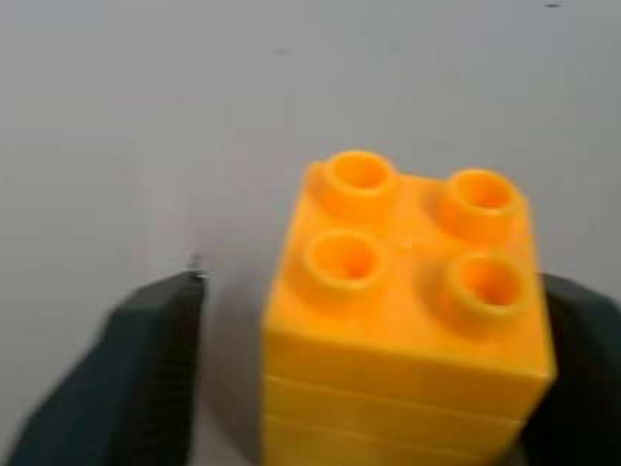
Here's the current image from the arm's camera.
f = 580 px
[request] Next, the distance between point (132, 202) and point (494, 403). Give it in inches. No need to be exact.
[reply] About 3 inches.
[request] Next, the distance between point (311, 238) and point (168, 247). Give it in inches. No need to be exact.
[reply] About 2 inches.
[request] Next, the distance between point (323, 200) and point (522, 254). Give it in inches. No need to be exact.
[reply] About 1 inch.
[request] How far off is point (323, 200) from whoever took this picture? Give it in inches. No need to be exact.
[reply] About 3 inches.
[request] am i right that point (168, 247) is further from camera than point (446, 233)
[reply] Yes.
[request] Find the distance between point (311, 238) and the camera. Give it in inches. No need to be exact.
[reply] About 3 inches.
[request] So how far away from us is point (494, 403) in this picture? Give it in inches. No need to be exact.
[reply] About 3 inches.
